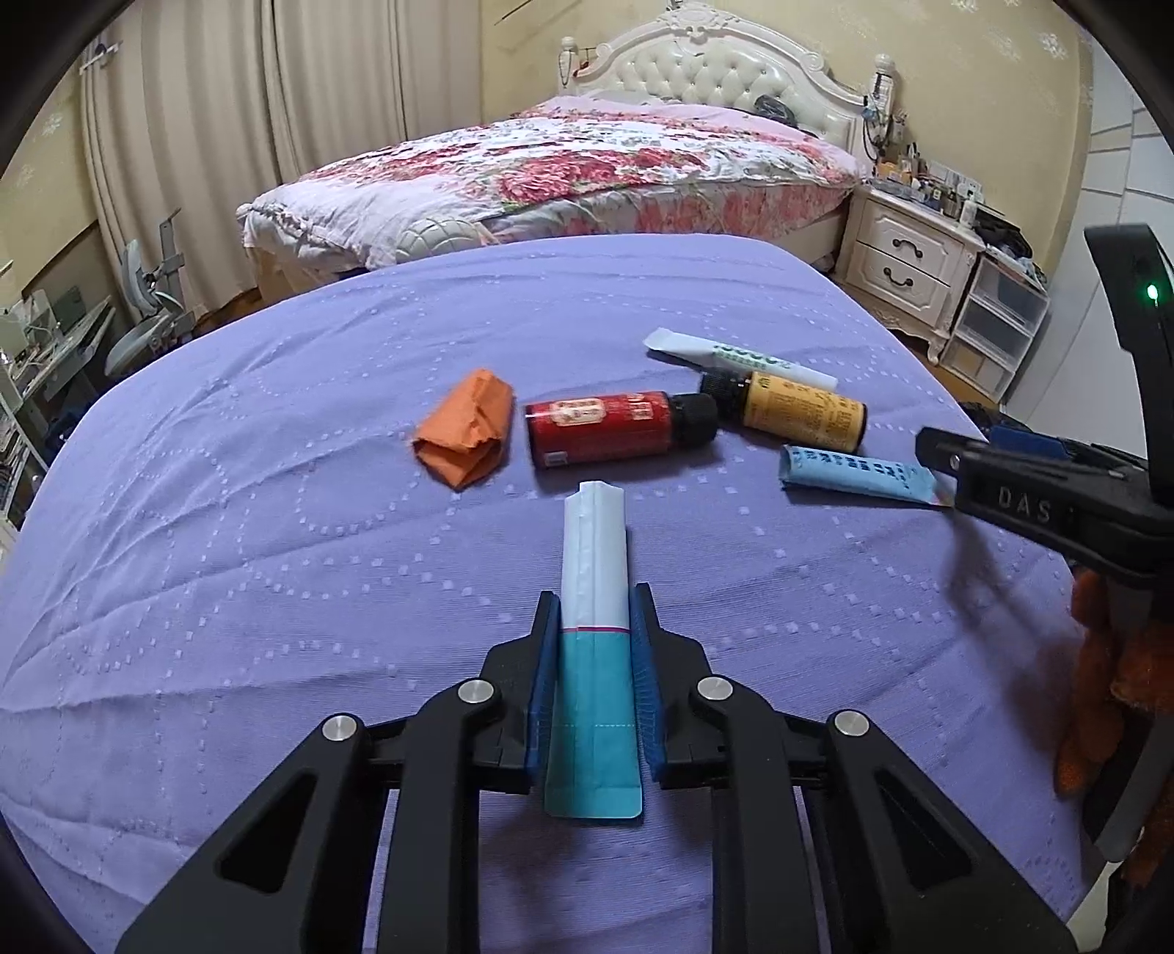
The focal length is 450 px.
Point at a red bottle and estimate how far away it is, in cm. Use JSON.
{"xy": [650, 422], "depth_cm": 15.6}
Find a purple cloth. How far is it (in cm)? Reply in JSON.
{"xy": [238, 561], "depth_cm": 13.8}
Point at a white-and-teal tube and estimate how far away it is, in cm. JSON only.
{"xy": [703, 352], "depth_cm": 20.1}
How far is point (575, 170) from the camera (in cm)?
53.2
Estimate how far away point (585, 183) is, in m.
0.525
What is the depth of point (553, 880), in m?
0.081
